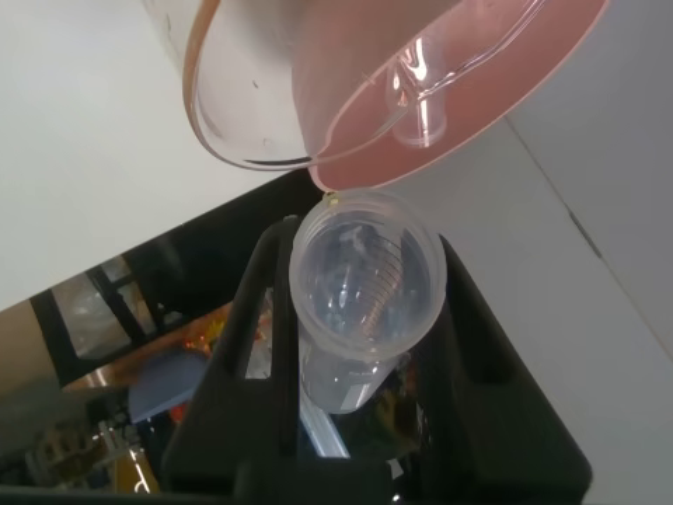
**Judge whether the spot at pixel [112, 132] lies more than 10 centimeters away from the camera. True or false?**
true

